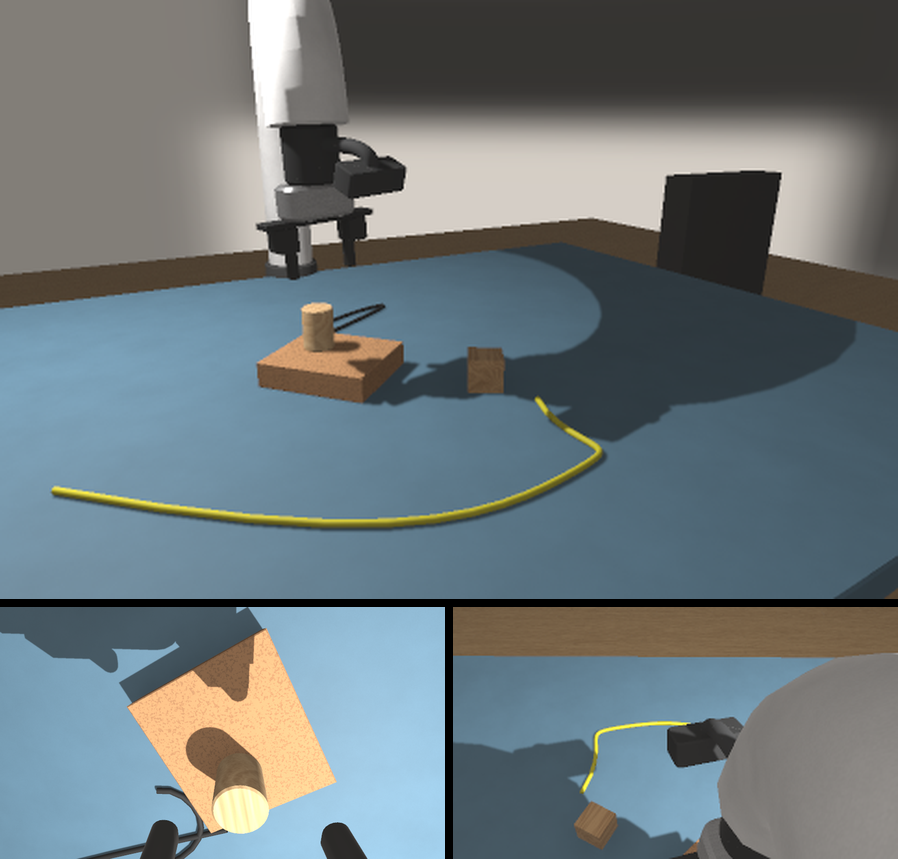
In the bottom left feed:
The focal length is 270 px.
fingertip centering move for the box: 0.5 cm to the left; 1.7 cm up
the box axial distance ahead of gripper: 8.9 cm
end effector tip to the cylinder distance: 4.4 cm
